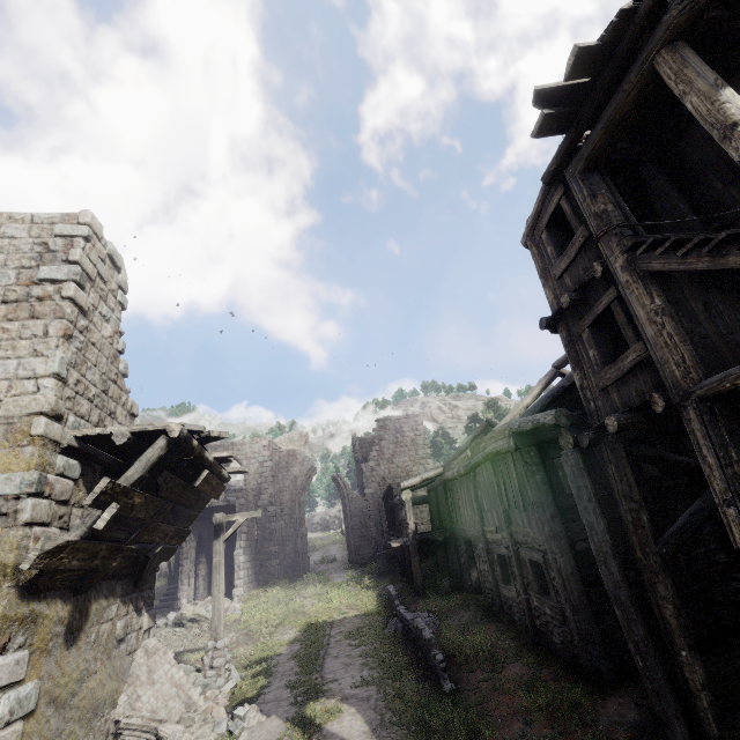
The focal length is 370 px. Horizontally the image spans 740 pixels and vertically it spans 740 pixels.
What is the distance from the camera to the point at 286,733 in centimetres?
762

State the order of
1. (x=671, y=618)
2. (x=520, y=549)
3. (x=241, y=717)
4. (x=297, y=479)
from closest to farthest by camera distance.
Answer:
1. (x=671, y=618)
2. (x=241, y=717)
3. (x=520, y=549)
4. (x=297, y=479)

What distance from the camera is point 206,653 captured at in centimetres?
1072

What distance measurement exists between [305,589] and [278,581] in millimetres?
6312

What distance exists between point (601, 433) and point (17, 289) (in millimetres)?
12019

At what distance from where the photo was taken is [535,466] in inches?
387

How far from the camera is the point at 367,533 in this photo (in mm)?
28484

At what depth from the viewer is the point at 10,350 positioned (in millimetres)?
6703

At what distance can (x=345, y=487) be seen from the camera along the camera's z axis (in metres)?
29.6

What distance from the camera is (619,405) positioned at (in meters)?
7.18

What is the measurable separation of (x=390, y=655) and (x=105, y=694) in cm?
686

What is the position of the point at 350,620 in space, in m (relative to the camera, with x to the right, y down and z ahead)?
(-0.76, 10.01, 14.80)

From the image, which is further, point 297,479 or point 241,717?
point 297,479

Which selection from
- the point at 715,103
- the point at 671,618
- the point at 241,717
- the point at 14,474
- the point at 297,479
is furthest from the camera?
the point at 297,479

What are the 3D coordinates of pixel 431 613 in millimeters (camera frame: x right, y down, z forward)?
(2346, 9230, 14031)

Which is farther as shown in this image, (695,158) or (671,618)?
(695,158)

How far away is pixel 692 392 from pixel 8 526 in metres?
10.4

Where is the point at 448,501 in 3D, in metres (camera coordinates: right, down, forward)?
(3.92, 6.58, 18.56)

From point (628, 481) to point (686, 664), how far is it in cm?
294

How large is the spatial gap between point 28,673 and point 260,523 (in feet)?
77.2

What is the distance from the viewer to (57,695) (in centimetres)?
607

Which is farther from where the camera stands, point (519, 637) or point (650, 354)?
point (519, 637)

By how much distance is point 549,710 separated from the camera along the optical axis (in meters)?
6.99
